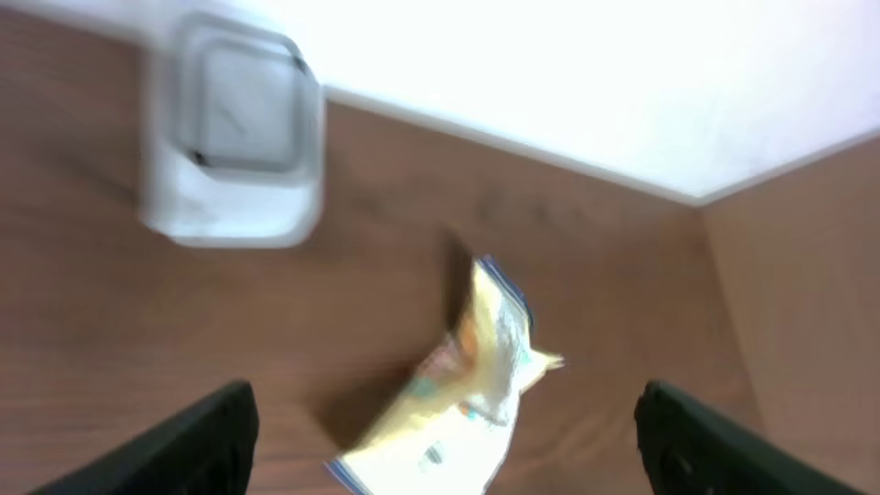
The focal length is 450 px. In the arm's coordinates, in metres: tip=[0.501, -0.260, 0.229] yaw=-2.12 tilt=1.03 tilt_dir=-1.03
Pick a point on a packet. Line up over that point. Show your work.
Packet: pixel (432, 448)
Spot straight below the gripper: (202, 424)
Offset right in the picture ≈ 0.137 m
Offset up in the picture ≈ -0.013 m
Picture right, in the arm's axes = (cos(yaw), sin(yaw)) = (cos(-2.12), sin(-2.12)) = (-0.522, -0.853)
Picture up, in the arm's axes = (-sin(yaw), cos(yaw)) = (0.853, -0.522)
Move = offset right × picture right + offset up × picture up = 0.137 × (-0.522, -0.853) + (-0.013) × (0.853, -0.522) = (-0.083, -0.110) m
Goal = tip + move = (0.501, -0.260) + (-0.083, -0.110) = (0.418, -0.370) m
Length of the move = √((-0.083)² + (-0.110)²) = 0.138 m
Lined up already (within 0.02 m)? 0.138 ≥ 0.02, so no
